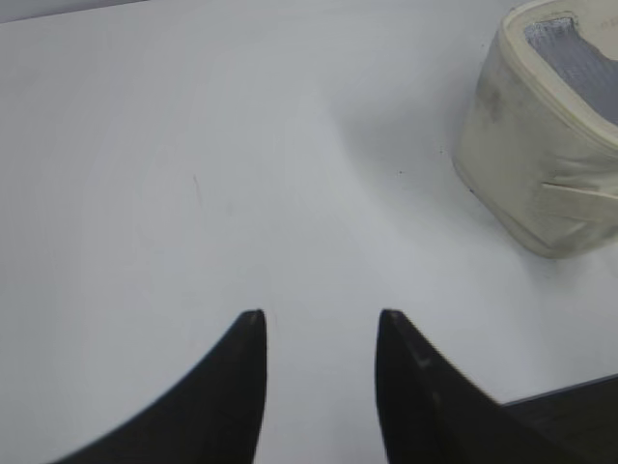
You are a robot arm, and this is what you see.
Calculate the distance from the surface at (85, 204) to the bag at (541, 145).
approximately 0.373 meters
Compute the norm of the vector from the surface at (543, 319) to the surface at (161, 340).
approximately 0.285 meters
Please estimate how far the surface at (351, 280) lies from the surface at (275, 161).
approximately 0.142 meters
